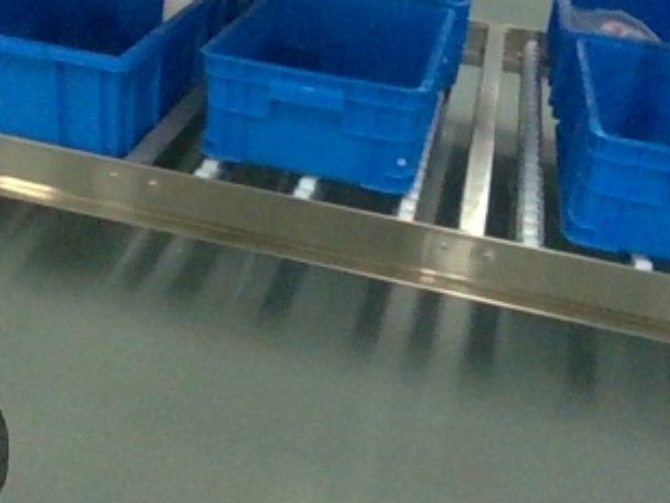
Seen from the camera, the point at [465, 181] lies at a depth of 1.29 meters.
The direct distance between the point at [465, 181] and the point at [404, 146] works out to 0.14 meters.
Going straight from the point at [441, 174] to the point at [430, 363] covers 0.32 meters.
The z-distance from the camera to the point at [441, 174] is 1.36 meters.
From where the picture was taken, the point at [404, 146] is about 1.20 meters away.
